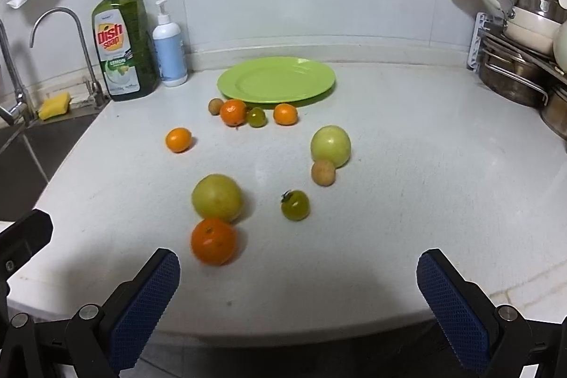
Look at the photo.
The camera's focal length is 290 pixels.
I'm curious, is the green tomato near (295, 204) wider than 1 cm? Yes
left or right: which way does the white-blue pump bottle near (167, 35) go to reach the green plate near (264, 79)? Right
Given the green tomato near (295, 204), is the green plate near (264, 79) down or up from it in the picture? Up
